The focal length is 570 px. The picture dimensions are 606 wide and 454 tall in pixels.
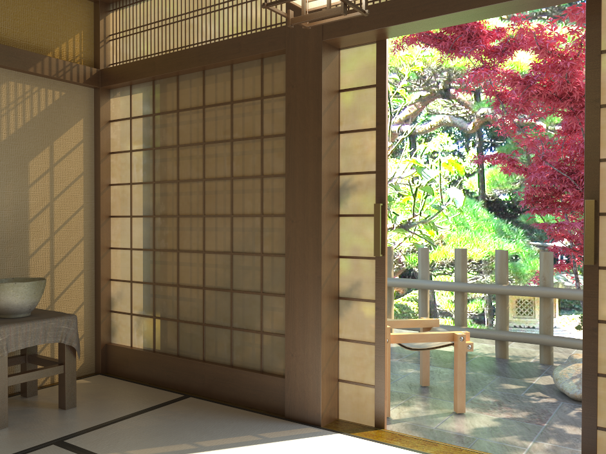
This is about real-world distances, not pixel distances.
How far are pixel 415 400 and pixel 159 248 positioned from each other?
7.11ft

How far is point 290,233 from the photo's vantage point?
3.41 m

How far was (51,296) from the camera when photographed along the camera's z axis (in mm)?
4185

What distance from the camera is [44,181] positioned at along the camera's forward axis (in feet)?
13.6

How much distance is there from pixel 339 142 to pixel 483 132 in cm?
602

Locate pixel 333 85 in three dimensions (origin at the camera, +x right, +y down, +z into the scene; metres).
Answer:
(0.18, -0.84, 3.39)

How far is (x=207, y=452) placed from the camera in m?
2.92

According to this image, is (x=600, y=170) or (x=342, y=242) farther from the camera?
(x=342, y=242)

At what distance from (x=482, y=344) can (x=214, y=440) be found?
4238mm

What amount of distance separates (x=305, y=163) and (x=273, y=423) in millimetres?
1536

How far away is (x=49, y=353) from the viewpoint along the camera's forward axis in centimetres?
417

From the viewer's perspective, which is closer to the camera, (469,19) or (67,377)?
(469,19)

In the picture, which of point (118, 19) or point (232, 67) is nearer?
point (232, 67)

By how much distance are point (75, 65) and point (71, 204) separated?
1035mm

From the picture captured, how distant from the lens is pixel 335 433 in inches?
126

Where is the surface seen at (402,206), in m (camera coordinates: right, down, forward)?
(1.59, -0.33, 9.15)

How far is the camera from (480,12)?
2836 millimetres

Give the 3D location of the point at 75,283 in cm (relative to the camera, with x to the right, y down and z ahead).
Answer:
(-174, 43, 435)

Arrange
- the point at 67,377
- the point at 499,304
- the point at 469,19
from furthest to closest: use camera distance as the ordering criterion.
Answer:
the point at 499,304
the point at 67,377
the point at 469,19

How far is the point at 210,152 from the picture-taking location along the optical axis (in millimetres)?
3901

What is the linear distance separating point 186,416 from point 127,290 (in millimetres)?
1331

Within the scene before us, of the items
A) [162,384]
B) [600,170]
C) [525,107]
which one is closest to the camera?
[600,170]

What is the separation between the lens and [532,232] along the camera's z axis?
337 inches
